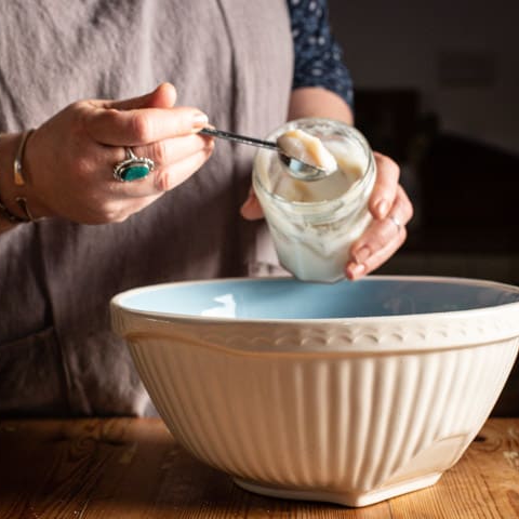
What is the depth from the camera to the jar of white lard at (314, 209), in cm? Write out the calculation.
Opposite edges: (313, 118), (313, 281)
Actual span parallel to the image plane ≈ 13.2 cm
Span in pixels = 281 - 118 = 163 px
Focal length ≈ 890 px
Distance from the camera = focal length × actual span / span in pixels = 890 × 13.2 / 163 = 72.1 cm
